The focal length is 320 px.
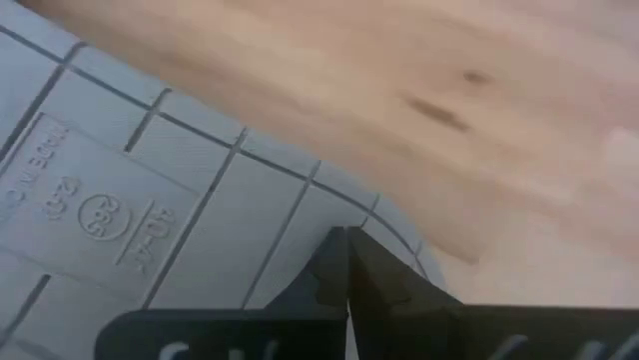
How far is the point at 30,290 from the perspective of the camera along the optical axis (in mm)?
99

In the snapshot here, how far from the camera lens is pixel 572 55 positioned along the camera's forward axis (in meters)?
0.120

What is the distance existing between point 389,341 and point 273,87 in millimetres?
106

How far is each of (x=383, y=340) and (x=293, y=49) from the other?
112 millimetres

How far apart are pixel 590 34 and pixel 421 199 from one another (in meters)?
0.086

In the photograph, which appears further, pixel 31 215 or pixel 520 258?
pixel 520 258

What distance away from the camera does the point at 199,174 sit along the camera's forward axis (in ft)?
0.360

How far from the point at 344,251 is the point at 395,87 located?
0.247 feet

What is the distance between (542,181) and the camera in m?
0.126

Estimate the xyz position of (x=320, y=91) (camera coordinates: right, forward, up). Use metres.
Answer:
(0.002, 0.133, 0.037)

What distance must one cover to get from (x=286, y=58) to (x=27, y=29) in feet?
0.290

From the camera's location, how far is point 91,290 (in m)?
0.101

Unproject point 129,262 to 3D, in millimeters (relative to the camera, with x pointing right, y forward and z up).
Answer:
(-61, 104, -26)

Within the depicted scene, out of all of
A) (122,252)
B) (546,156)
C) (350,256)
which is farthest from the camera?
(546,156)

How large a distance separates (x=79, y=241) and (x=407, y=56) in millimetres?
134

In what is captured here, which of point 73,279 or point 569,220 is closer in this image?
point 73,279

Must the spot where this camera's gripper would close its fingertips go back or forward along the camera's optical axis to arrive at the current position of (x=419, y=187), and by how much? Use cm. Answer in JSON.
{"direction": "forward", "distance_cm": 2.3}

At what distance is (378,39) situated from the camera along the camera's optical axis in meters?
0.128

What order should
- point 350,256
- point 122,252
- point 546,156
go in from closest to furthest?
point 350,256 < point 122,252 < point 546,156

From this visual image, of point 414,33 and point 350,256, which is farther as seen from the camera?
point 414,33

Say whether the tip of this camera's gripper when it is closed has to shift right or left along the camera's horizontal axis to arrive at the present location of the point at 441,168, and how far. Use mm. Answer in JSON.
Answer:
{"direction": "right", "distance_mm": 40}

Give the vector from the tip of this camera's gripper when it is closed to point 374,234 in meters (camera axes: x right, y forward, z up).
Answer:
(0.010, 0.005, 0.000)

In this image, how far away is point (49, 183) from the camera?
0.338 feet

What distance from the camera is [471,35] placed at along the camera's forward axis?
0.404 feet

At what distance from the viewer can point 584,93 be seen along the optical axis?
12.1 centimetres

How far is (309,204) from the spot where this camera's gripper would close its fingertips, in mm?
17

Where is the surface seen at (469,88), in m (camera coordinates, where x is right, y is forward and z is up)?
(0.060, 0.125, 0.036)
